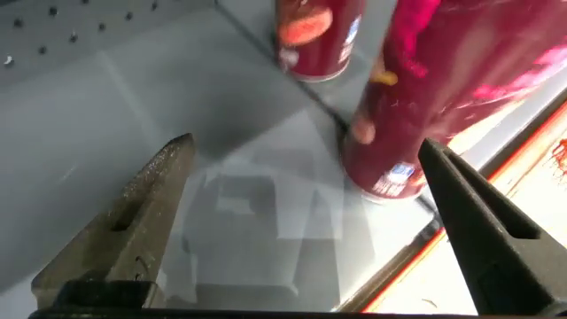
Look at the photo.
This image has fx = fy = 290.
[request] What's farther from the viewpoint: the point at [369, 128] or the back can located at [314, 36]?
[reply] back can located at [314, 36]
[request] What's the distance to the point at [393, 290] from the camera position in inches? Just the number.
[reply] 6.9
[request] How far does the point at [488, 192] lie from the point of view of this shot in inches? Just the number.
[reply] 3.6
